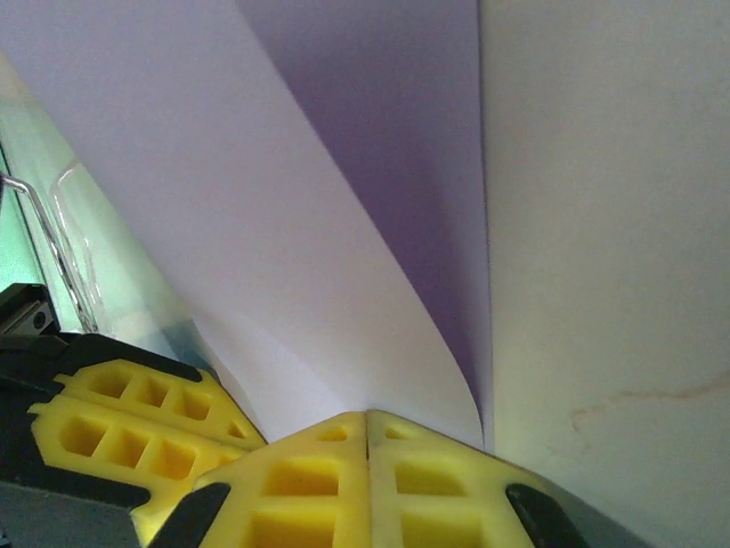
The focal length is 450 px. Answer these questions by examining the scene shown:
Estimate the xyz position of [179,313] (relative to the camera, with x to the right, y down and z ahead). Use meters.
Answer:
(-0.067, 0.014, 0.164)

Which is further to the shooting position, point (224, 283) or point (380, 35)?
point (224, 283)

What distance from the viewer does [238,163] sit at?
3.76 inches

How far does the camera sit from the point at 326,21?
0.068 metres

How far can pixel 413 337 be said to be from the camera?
75mm

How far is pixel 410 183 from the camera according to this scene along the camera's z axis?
0.066 metres

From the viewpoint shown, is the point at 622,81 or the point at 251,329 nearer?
the point at 622,81

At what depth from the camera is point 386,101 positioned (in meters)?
0.064

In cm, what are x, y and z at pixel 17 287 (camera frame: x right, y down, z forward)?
(-12.3, 0.5, 15.8)

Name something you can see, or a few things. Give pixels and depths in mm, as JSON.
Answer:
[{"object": "paper", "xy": [229, 228], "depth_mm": 108}]

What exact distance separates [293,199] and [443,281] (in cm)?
3.5

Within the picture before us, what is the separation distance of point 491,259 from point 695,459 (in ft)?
0.107

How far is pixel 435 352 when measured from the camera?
0.239 ft

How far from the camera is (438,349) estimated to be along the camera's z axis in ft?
0.236

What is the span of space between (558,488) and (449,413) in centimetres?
1.9

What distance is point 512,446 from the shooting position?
69 mm

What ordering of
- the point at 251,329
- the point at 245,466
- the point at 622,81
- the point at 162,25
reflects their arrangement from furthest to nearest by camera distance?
the point at 251,329 > the point at 162,25 > the point at 245,466 > the point at 622,81
